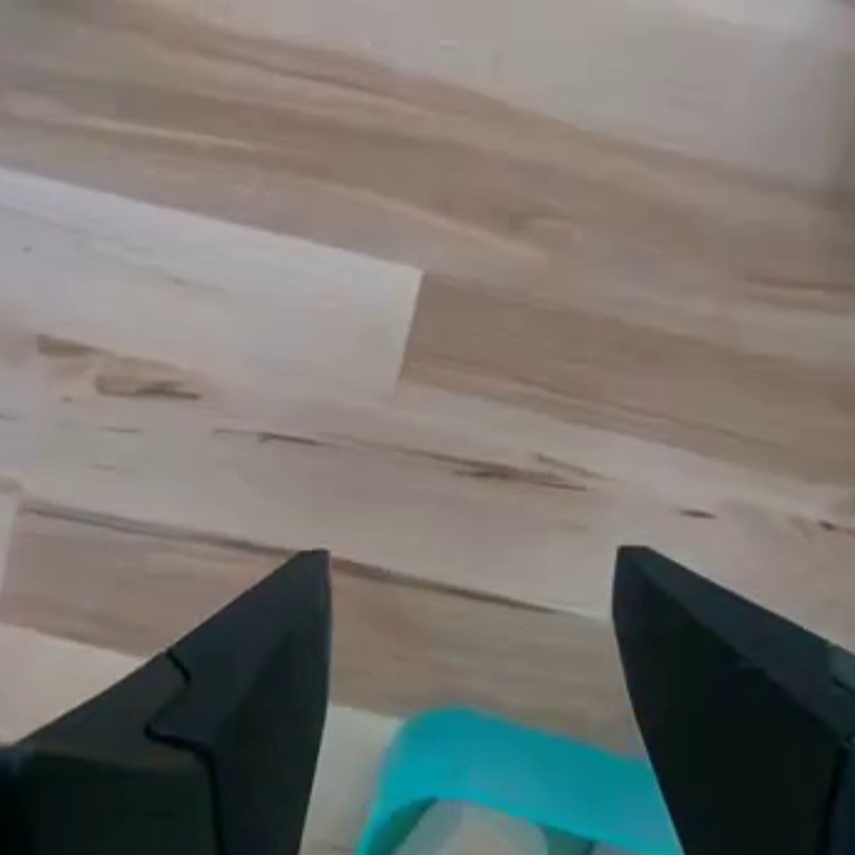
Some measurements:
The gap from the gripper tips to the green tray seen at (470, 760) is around five inches.
